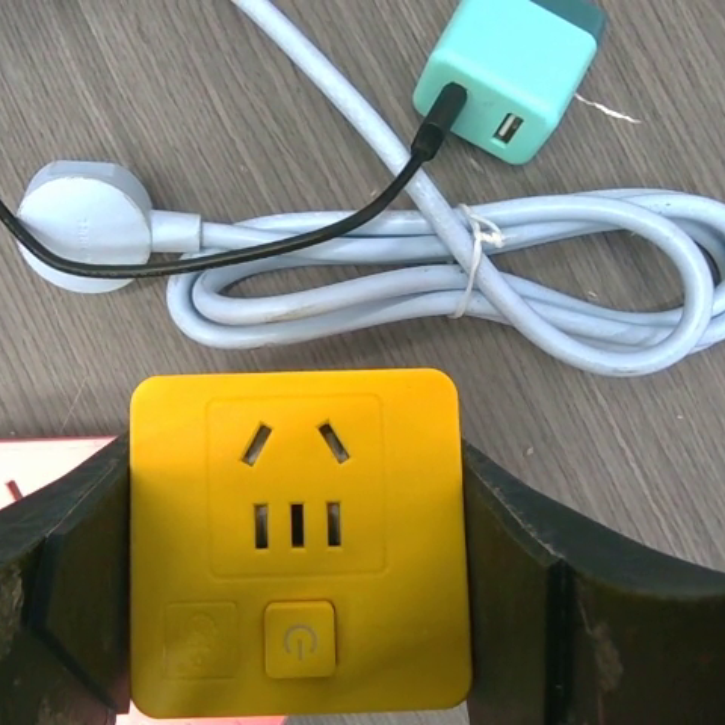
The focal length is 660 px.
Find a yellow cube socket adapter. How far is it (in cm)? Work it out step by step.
Position in the image: (299, 618)
Edge pixels: (131, 548), (463, 538)
Size in pixels = sqrt((463 - 131)^2 + (548 - 538)^2) = 332 px
Real size: about 5.7 cm
Distance from the camera = focal length * real size / size in pixels = 660 * 5.7 / 332 = 11.3 cm
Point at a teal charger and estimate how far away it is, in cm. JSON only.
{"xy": [514, 52], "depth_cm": 17.7}
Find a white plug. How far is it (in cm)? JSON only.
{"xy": [86, 212], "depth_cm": 17.3}
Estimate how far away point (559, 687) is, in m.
0.077
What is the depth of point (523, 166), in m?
0.210
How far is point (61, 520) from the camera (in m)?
0.093
